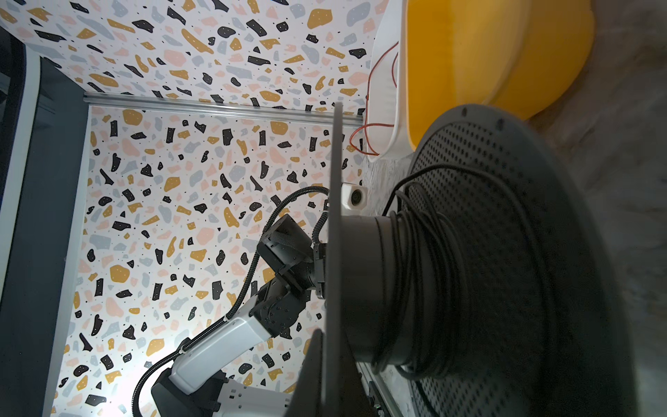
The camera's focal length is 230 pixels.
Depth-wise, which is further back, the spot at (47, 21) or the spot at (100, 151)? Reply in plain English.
Comparing the spot at (47, 21) with the spot at (100, 151), the object at greater depth is the spot at (100, 151).

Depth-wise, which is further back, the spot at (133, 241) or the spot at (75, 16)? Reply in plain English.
Comparing the spot at (133, 241) with the spot at (75, 16), the object at greater depth is the spot at (133, 241).

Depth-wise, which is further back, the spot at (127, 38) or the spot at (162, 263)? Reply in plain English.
Comparing the spot at (127, 38) with the spot at (162, 263), the object at greater depth is the spot at (162, 263).

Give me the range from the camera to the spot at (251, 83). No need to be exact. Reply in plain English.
Along the camera's viewing axis, the spot at (251, 83) is 71 cm out.

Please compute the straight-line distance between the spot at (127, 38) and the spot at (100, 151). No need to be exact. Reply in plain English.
The segment joining the spot at (127, 38) and the spot at (100, 151) has a length of 44 cm.

